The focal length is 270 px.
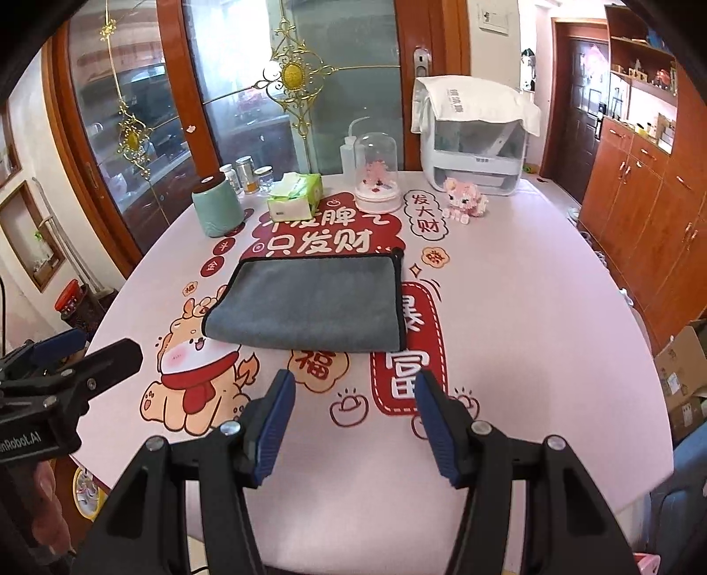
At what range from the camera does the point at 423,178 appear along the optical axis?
27.01 inches

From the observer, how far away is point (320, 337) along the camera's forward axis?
0.344m

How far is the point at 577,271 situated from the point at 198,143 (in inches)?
42.83

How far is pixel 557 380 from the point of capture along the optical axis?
27.9cm

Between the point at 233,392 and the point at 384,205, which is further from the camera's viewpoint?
the point at 384,205

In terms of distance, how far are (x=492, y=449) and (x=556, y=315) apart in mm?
397

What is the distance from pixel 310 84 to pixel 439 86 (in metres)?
0.366

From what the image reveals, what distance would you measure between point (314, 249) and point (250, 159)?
0.435m

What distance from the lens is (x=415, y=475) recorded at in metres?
0.237

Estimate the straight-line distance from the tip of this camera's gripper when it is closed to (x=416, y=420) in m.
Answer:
0.189

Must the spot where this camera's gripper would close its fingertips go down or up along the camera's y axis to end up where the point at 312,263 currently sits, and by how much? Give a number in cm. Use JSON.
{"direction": "up", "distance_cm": 10.6}

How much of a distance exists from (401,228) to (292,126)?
1.617 feet

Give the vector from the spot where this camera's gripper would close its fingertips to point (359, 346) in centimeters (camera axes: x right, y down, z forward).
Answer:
(0.5, 1.7, 20.6)

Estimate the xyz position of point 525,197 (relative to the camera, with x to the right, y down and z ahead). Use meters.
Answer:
(0.470, -0.293, 0.596)

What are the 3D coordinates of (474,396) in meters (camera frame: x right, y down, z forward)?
(0.143, 0.111, 0.287)

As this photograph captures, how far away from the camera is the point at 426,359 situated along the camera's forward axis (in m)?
0.328

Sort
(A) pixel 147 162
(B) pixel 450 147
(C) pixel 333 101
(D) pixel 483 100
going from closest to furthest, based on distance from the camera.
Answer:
(D) pixel 483 100
(B) pixel 450 147
(C) pixel 333 101
(A) pixel 147 162

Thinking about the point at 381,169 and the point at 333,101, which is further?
the point at 333,101

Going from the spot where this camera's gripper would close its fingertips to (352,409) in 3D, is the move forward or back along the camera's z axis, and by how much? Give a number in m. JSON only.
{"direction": "forward", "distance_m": 0.166}

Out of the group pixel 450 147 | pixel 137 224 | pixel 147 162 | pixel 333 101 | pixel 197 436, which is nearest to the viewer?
pixel 197 436

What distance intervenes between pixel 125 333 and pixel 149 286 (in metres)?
0.135

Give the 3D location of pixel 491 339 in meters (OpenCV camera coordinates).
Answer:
(0.188, 0.048, 0.336)

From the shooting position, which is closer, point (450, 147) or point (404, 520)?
point (404, 520)

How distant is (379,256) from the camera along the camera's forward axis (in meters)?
0.448

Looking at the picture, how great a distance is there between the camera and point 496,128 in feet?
1.513

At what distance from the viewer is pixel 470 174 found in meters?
0.559

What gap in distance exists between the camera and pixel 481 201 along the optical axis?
0.495 meters
